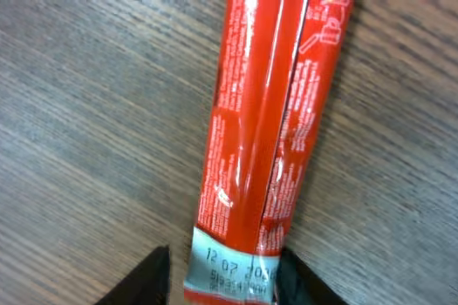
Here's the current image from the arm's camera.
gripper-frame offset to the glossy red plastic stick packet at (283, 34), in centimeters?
right: 1.4 cm, up: 7.0 cm and back: 0.1 cm
